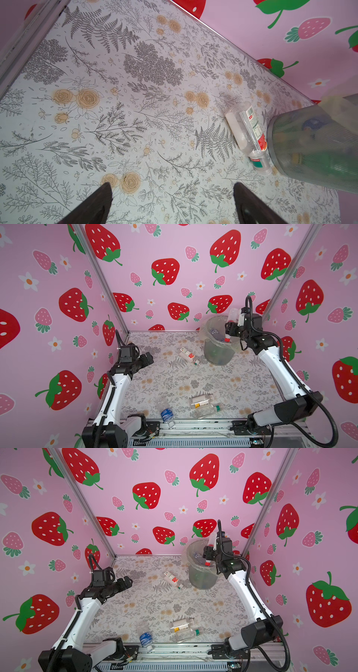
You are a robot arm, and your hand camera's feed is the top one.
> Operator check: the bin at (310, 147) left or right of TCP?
right
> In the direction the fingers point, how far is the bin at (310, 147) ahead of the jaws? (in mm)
198
